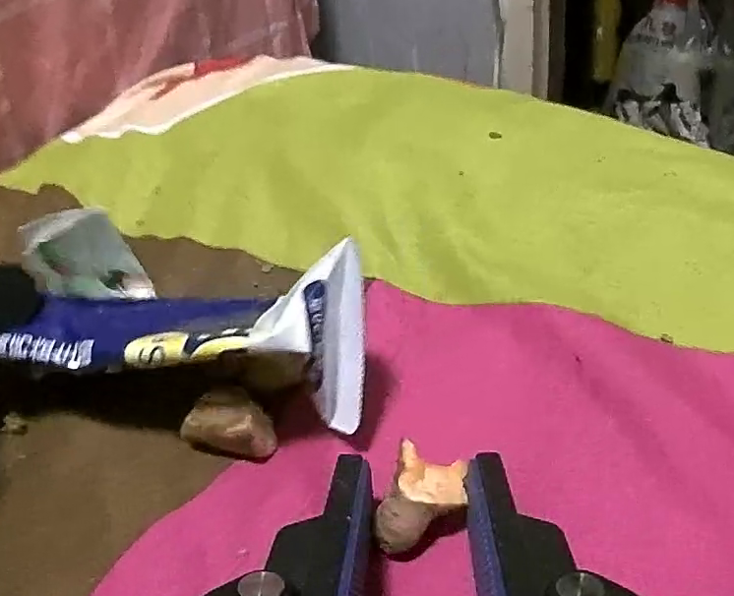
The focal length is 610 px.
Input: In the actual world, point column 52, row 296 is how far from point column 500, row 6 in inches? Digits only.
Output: 24.0
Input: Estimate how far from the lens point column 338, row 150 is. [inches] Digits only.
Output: 10.2
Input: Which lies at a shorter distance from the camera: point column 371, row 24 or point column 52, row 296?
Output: point column 52, row 296
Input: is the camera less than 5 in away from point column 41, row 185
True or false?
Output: False
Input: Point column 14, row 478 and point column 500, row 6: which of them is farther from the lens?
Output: point column 500, row 6
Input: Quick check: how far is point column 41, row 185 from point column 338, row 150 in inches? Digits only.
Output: 6.3
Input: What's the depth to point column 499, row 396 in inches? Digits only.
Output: 5.7
